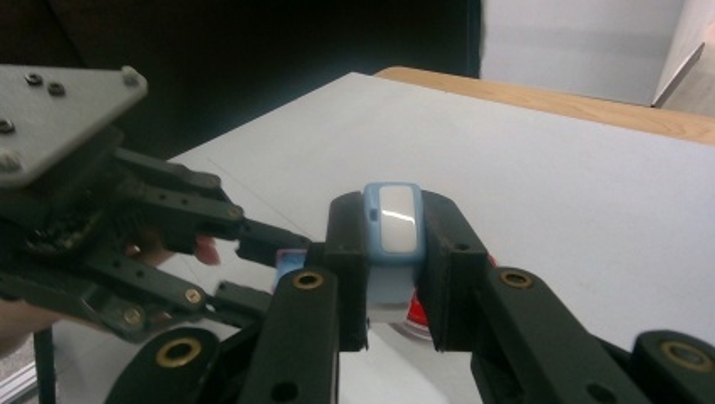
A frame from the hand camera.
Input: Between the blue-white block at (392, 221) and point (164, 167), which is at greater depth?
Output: Point (164, 167), it's more distant.
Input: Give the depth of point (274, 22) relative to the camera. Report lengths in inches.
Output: Point (274, 22) sits about 44.8 in away.
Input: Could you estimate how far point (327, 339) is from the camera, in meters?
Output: Roughly 0.055 m from the viewpoint.
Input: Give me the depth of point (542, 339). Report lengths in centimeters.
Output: 5.4 cm.
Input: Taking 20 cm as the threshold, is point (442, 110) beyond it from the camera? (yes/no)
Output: Yes.
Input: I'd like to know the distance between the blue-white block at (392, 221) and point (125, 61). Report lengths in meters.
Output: Roughly 1.148 m.
